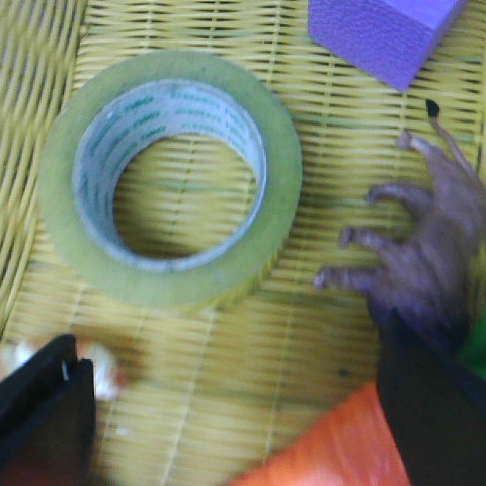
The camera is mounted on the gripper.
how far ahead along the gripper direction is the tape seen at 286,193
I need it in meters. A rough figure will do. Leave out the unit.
0.10

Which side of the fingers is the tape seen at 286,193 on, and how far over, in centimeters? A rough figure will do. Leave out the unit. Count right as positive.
2

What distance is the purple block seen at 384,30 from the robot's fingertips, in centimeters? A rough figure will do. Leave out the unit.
17

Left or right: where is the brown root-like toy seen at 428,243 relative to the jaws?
right

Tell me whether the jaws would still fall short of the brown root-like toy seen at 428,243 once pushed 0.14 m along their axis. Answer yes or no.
no

